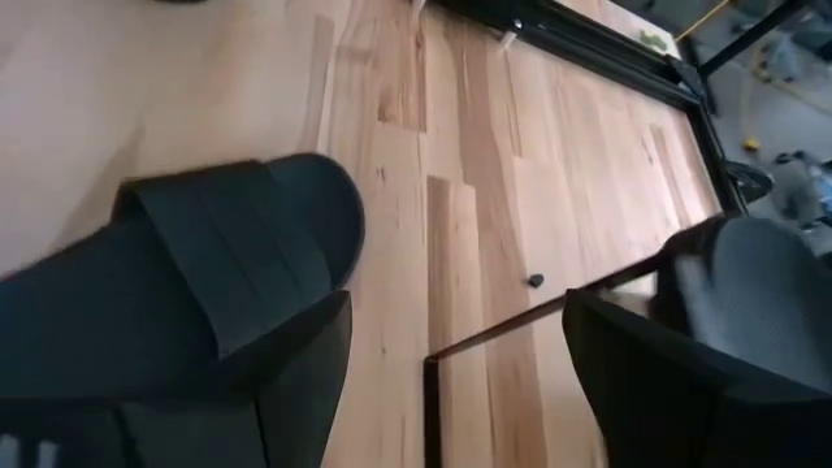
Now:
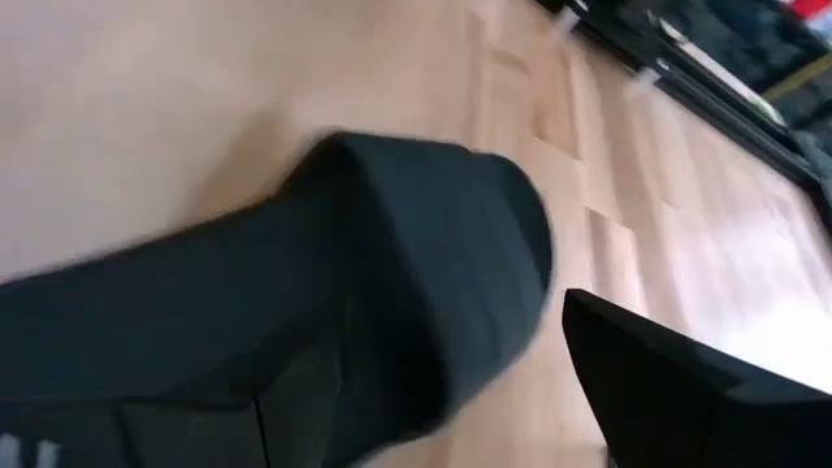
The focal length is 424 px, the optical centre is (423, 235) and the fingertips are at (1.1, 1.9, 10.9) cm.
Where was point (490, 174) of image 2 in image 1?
[286, 180]
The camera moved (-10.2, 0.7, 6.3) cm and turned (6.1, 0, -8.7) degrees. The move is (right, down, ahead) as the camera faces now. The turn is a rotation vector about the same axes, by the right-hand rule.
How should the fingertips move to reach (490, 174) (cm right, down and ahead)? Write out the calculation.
Match in image 1: (286, 180)
Lens distortion: small
Corrected for the turn = (286, 180) rotated by (-6.1, 0, 8.7) degrees = (294, 205)
Shift in x = 294 − 490 = -196 px
Pixels from centre = 294 − 423 = -129 px
Depth = (focal length × move right − pixels from centre × move ahead) / shift = (424 × (-10.2) − (-129) × 6.3) / (-196) = (-4324.8 − (-812.7)) / (-196) = -3512.1 / (-196) = 17.9 cm
Right of the camera = (x − centre x) × depth / focal length = (490 − 423) × 17.9 / 424 = 2.8 cm
Down from the camera = (y − centre y) × depth / focal length = (174 − 235) × 17.9 / 424 = -2.6 cm
Offset = (right, down, depth) − fingertips = (2.8, -2.6, 17.9) − (1.1, 1.9, 10.9) = (1.7, -4.5, 7.0) cm
Between the fingers? no
